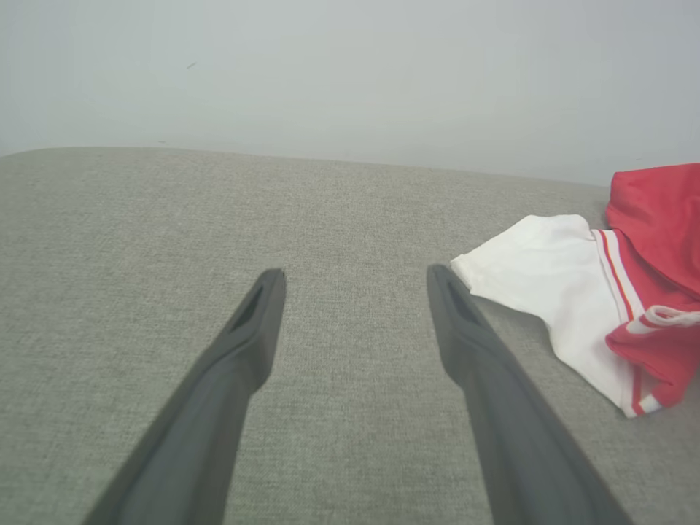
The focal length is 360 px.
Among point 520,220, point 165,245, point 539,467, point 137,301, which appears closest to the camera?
point 539,467

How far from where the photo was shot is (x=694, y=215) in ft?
0.820

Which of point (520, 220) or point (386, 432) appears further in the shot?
point (520, 220)

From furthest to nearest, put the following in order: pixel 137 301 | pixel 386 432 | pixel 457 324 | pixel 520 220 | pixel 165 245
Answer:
pixel 520 220
pixel 165 245
pixel 137 301
pixel 386 432
pixel 457 324

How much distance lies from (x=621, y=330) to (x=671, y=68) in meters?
0.513

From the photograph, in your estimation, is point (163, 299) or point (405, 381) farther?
point (163, 299)

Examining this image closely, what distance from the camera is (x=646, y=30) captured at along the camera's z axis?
41.9cm

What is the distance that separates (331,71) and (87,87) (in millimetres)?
335

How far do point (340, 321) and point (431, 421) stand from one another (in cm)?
6.9

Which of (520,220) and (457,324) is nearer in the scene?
(457,324)

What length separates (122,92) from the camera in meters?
0.499

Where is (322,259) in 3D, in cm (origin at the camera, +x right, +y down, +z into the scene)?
(-1.8, -0.2, 24.0)

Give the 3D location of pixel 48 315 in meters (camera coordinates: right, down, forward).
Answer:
(-0.161, 0.028, 0.198)

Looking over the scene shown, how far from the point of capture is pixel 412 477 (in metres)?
0.146

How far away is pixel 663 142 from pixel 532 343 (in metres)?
0.557

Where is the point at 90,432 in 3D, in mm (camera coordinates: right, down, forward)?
(-109, 71, 156)

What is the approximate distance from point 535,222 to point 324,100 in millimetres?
347

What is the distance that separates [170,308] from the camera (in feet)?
0.670

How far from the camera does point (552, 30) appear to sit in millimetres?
427

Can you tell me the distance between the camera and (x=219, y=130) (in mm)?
531

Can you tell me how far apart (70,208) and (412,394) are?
0.282 m

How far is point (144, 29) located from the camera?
0.447 m

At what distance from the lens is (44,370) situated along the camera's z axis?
17.5cm
